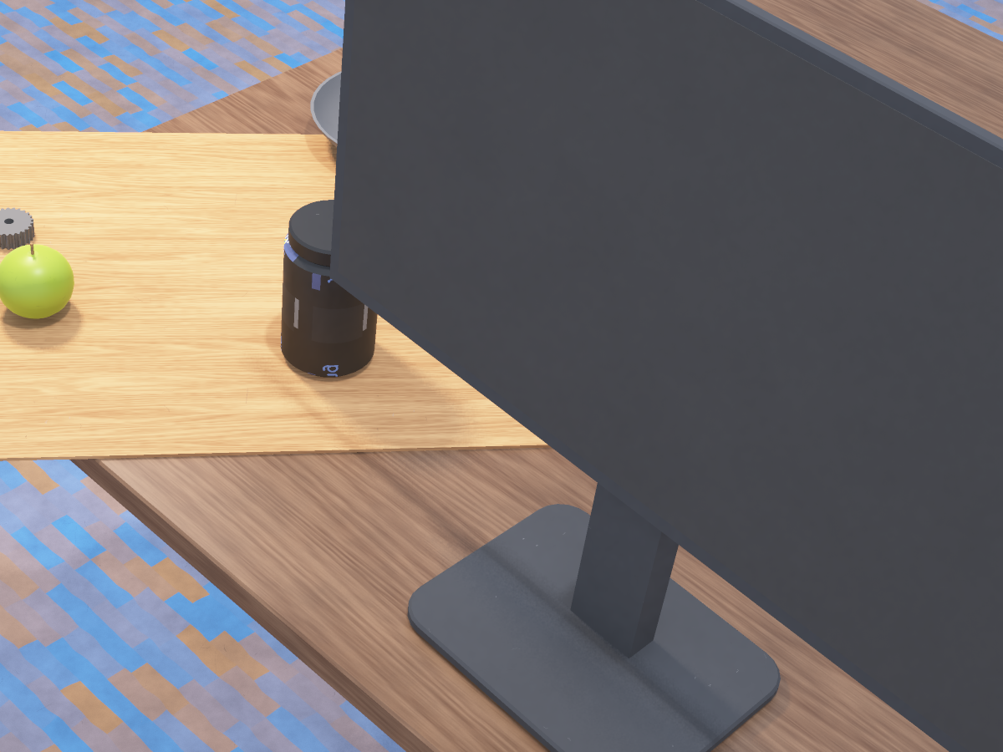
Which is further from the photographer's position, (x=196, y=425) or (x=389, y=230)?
(x=196, y=425)

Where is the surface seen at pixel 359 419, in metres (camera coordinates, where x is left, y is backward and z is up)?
(0.109, -1.272, -0.034)

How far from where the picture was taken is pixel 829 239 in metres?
0.826

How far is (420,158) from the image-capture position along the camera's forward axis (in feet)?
3.403

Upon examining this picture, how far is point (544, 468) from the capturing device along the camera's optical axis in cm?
125.9

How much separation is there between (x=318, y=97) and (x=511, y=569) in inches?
22.81

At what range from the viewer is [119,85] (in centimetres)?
318.9

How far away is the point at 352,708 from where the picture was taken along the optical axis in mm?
2147

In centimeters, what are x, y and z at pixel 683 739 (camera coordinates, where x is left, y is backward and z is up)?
(-11.7, -107.0, -23.5)

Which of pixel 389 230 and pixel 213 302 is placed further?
pixel 213 302

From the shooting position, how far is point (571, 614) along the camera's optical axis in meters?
1.139

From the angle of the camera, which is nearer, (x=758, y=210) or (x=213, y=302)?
(x=758, y=210)

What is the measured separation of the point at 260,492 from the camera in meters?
1.206

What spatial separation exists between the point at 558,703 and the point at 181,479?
12.98 inches

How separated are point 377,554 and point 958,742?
43.7cm

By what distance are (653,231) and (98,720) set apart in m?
1.412

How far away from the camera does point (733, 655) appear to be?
1.128 meters
